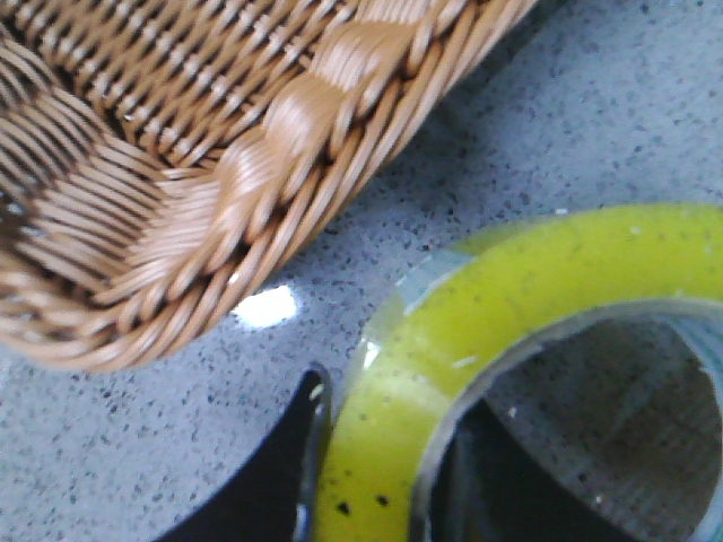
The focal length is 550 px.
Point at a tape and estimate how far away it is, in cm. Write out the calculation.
Position in the image: (517, 287)
Edges: (321, 479), (684, 204)
Span in the image = √((684 - 321)² + (479 - 204)²) = 455 px
Actual span ≈ 6.7 cm
Distance from the camera = focal length · actual span / span in the image = 550 · 6.7 / 455 = 8.1 cm
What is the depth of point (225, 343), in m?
0.180
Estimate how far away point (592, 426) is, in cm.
17.9
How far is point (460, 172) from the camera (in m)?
0.178
